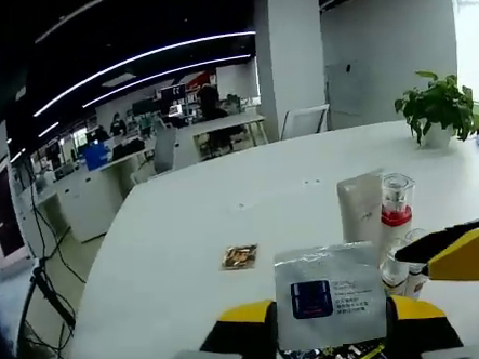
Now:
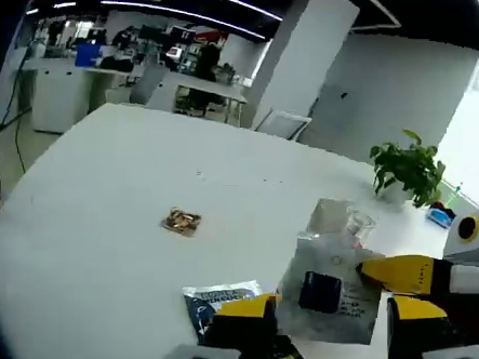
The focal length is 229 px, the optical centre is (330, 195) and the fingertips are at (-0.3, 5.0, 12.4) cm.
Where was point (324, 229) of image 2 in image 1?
[358, 212]
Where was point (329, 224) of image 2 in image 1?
[361, 204]
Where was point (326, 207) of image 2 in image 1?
[353, 187]
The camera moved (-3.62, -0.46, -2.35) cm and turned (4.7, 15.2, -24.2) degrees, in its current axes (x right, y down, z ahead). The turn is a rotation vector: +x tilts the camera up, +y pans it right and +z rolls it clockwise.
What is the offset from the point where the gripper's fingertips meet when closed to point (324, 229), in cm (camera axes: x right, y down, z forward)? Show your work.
In image 1: (358, 212)
Lens distortion: small
Corrected for the turn = (358, 212) rotated by (-4.7, -15.2, 24.2) degrees = (285, 228)
Shift in x = 285 - 324 = -39 px
Pixels from centre = 285 - 330 = -45 px
Depth = (focal length × move right - pixels from centre × move ahead) / shift = (229 × (-3.62) - (-45) × (-2.35)) / (-39) = (-828.98 - 105.75) / (-39) = -934.73 / (-39) = 24.0 cm
Right of the camera = (x - centre x) × depth / focal length = (324 - 330) × 24.0 / 229 = -0.6 cm
Down from the camera = (y - centre y) × depth / focal length = (229 - 195) × 24.0 / 229 = 3.6 cm
Offset = (right, down, depth) - fingertips = (-0.6, 3.6, 24.0) - (-0.3, 5.0, 12.4) = (-0.3, -1.4, 11.6) cm
Would closing now pinch that exact spot? no
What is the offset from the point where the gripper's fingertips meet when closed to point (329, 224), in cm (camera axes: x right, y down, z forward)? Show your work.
In image 1: (361, 204)
Lens distortion: small
Corrected for the turn = (361, 204) rotated by (-4.7, -15.2, 24.2) degrees = (291, 222)
Shift in x = 291 - 329 = -38 px
Pixels from centre = 291 - 330 = -39 px
Depth = (focal length × move right - pixels from centre × move ahead) / shift = (229 × (-3.62) - (-39) × (-2.35)) / (-38) = (-828.98 - 91.65) / (-38) = -920.63 / (-38) = 24.2 cm
Right of the camera = (x - centre x) × depth / focal length = (329 - 330) × 24.2 / 229 = -0.1 cm
Down from the camera = (y - centre y) × depth / focal length = (224 - 195) × 24.2 / 229 = 3.1 cm
Offset = (right, down, depth) - fingertips = (-0.1, 3.1, 24.2) - (-0.3, 5.0, 12.4) = (0.2, -1.9, 11.8) cm
Would closing now pinch that exact spot? no
